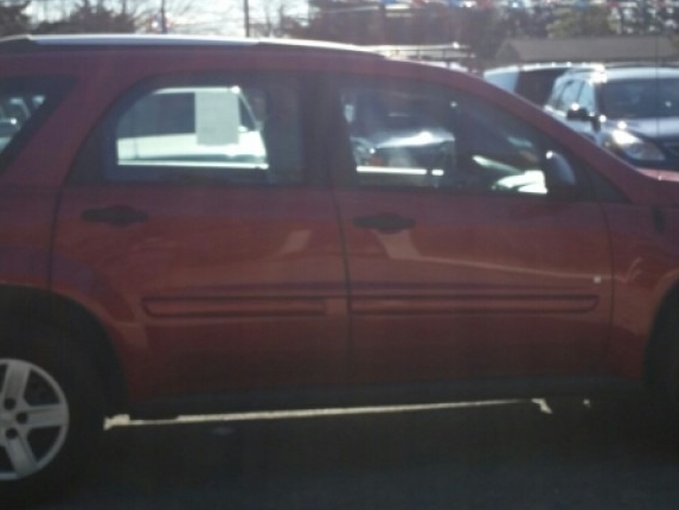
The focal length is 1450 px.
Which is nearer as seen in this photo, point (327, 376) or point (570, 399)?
point (327, 376)

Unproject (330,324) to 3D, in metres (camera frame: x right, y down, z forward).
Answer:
(-0.04, 0.27, 5.68)

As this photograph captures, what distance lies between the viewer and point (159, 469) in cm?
619

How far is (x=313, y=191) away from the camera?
18.8ft

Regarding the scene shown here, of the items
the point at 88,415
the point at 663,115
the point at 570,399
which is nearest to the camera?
the point at 88,415

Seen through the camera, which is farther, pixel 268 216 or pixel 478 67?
pixel 478 67

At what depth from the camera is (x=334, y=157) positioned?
5.78 m

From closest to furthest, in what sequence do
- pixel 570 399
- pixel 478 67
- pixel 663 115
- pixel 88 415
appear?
pixel 88 415, pixel 570 399, pixel 663 115, pixel 478 67

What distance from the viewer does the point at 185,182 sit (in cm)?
566

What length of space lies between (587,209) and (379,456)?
55.7 inches

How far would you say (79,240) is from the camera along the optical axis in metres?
5.53

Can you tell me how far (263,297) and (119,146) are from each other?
2.69 ft

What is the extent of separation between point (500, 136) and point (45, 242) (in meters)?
1.90

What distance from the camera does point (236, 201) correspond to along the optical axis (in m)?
5.66

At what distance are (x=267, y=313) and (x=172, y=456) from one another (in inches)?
43.4

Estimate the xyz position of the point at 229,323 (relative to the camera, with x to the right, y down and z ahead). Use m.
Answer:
(-0.43, 0.26, 5.62)

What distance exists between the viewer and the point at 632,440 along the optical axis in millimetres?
6471

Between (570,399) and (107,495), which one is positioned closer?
(107,495)

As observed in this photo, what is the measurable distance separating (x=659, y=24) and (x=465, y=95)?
4936 cm

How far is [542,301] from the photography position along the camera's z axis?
5.83 metres

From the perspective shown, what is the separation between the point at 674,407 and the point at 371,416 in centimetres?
164

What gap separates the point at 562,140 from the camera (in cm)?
596

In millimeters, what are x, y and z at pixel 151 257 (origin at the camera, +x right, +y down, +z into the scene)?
(-724, 11, 5567)
